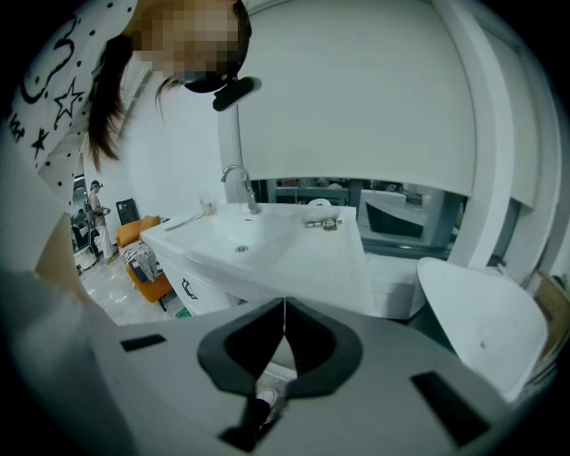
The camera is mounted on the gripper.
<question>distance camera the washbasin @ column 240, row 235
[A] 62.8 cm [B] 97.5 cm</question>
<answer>[A] 62.8 cm</answer>
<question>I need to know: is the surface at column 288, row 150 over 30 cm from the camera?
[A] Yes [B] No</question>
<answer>[A] Yes</answer>
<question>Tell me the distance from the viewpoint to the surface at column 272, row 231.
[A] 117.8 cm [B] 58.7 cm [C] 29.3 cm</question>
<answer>[B] 58.7 cm</answer>
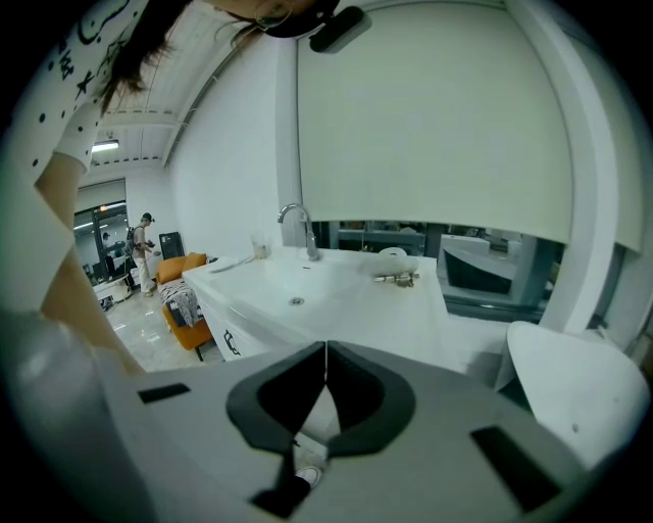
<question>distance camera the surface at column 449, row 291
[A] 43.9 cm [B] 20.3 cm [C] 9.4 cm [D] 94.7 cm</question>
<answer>[D] 94.7 cm</answer>
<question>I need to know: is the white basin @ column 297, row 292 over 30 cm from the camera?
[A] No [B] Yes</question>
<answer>[B] Yes</answer>
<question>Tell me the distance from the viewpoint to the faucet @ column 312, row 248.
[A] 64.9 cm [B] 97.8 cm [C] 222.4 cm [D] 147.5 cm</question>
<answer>[A] 64.9 cm</answer>
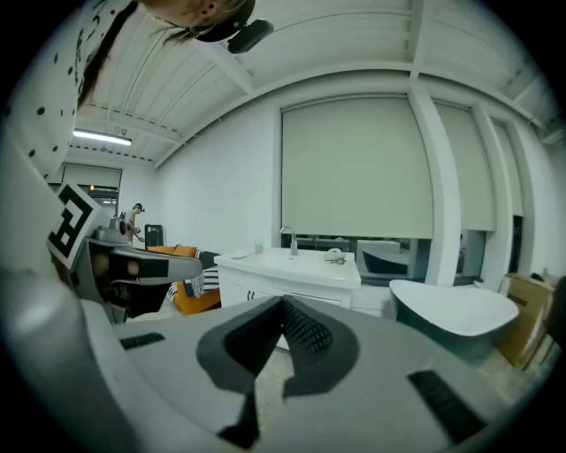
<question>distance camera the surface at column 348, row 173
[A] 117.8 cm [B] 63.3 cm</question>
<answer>[A] 117.8 cm</answer>
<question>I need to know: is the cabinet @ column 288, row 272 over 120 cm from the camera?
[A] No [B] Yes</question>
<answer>[A] No</answer>
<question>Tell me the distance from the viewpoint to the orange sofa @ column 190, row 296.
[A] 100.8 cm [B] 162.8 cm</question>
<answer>[A] 100.8 cm</answer>
